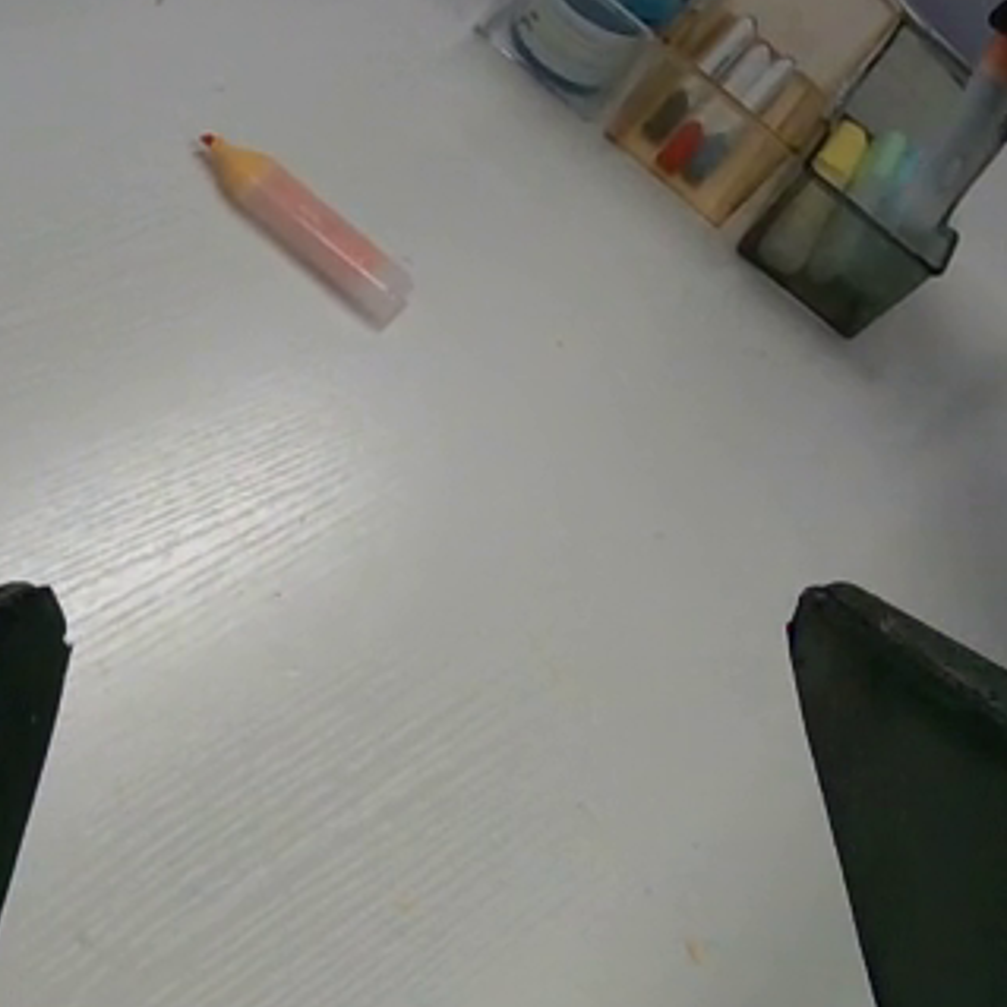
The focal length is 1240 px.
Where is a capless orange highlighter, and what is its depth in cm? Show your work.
Pixel: (298, 219)
Opposite edges: (200, 137), (402, 308)
Size in the image = sqrt((402 - 200)**2 + (308 - 137)**2) = 265 px
Real size ~ 10.6 cm
Depth = focal length * real size / size in the image = 1240 * 10.6 / 265 = 49.6 cm
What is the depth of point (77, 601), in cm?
39.6
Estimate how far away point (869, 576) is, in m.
0.540
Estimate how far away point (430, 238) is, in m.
0.525
